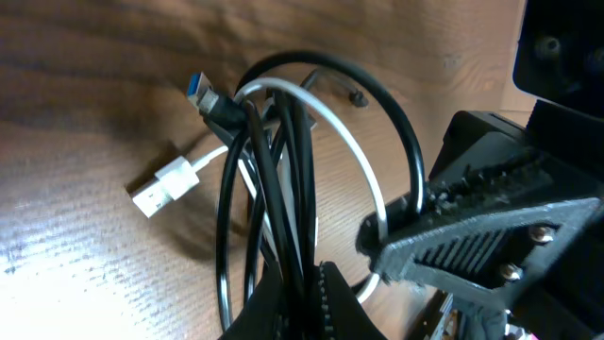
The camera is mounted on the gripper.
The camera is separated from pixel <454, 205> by 10.3 centimetres.
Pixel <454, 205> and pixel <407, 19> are 24.8 centimetres apart.
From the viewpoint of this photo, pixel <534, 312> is 12.4 centimetres away.
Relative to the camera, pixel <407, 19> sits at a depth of 29.0 centimetres.
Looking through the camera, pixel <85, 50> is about 10.3 centimetres away.
